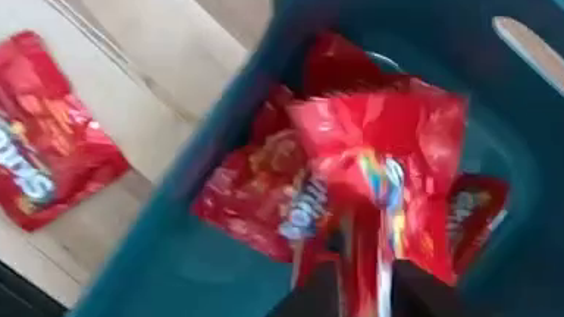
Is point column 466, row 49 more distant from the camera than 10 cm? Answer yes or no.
yes
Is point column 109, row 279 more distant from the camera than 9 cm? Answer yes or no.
yes
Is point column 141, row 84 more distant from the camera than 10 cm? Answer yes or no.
yes
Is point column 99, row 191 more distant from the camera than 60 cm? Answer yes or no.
no
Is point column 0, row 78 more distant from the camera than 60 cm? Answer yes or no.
no
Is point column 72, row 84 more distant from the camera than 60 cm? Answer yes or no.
no
